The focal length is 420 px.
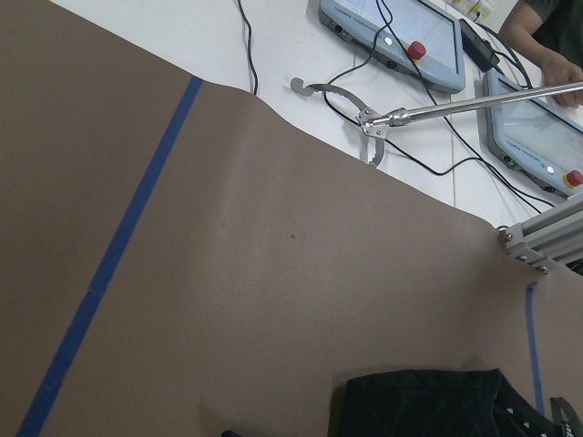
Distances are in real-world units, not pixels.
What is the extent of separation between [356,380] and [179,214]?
0.180 meters

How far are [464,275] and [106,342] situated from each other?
1.089 ft

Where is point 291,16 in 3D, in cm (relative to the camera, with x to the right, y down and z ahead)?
(-0.1, -32.3, 66.8)

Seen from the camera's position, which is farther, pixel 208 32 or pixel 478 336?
pixel 208 32

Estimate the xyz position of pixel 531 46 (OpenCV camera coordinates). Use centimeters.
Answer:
(63.9, -46.5, 112.5)

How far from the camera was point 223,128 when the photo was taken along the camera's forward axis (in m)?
0.366

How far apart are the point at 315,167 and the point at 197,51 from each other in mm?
267

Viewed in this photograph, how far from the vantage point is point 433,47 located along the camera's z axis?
0.769m

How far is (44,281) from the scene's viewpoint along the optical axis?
0.253m

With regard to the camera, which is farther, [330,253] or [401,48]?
[401,48]

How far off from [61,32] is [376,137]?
398 millimetres

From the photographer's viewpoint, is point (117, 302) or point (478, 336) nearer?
point (117, 302)

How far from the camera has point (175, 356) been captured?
26.8 centimetres

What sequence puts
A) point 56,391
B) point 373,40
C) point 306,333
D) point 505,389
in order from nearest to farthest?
point 56,391
point 306,333
point 505,389
point 373,40

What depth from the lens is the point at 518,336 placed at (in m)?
0.424

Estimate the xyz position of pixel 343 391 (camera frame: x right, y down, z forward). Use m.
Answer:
(0.038, 0.126, 0.313)

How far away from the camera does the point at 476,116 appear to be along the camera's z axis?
797 millimetres

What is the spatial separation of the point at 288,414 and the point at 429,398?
0.124 metres

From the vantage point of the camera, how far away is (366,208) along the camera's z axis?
0.404 m

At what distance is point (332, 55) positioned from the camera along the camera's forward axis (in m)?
0.672

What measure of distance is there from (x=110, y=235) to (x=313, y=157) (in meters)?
0.196

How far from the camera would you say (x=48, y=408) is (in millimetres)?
227

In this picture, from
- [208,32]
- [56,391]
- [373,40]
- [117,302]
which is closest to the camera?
[56,391]
